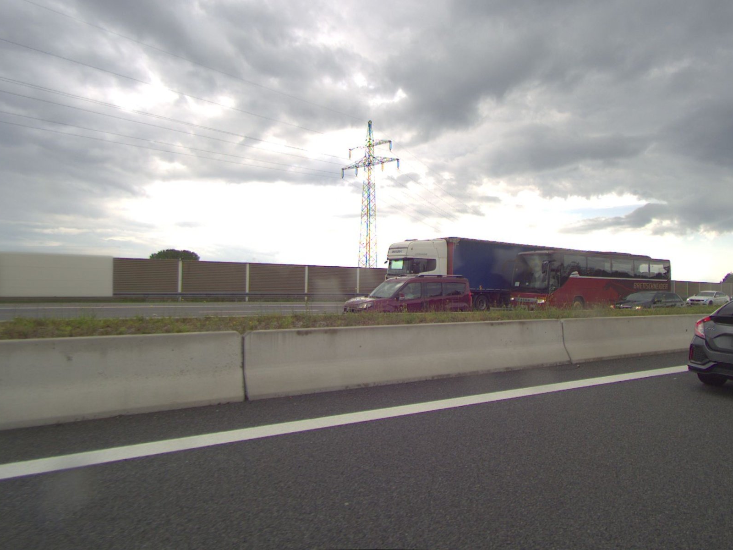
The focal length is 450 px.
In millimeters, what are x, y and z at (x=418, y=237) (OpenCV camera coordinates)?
(2811, -1961, 24283)

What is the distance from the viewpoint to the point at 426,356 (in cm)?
693

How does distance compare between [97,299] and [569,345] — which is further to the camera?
[97,299]

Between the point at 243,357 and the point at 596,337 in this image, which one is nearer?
the point at 243,357

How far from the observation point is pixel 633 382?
5.38 m

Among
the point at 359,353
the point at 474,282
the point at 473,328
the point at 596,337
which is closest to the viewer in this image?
the point at 359,353

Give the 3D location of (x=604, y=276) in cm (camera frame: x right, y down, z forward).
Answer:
(1358, 7, 2535)

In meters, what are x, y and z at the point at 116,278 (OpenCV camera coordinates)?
(-17.51, 0.24, 32.11)

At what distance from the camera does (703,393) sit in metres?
4.72

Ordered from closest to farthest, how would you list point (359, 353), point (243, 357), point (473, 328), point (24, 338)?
point (24, 338) → point (243, 357) → point (359, 353) → point (473, 328)

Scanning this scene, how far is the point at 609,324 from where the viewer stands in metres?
9.28

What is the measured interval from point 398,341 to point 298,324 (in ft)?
5.56

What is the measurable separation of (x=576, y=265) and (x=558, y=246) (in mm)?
4453

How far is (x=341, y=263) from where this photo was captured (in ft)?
133

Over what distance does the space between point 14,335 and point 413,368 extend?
4853 millimetres

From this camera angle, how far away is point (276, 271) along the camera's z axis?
37659 mm

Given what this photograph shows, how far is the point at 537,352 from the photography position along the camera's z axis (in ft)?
26.4

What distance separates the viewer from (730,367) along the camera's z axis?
4.56 m

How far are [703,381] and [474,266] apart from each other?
20671 mm

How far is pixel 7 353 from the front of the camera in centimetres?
454

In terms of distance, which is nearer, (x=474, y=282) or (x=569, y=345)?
(x=569, y=345)

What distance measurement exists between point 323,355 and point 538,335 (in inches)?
168

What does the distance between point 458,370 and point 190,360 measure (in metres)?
3.97
